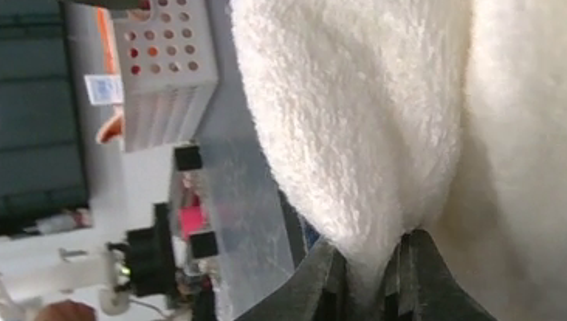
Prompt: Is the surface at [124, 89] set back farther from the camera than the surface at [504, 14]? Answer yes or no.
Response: yes

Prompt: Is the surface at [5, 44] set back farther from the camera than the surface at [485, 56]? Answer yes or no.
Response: yes

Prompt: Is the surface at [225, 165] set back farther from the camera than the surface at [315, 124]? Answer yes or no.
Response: yes

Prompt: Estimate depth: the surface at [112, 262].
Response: Around 1117 mm.

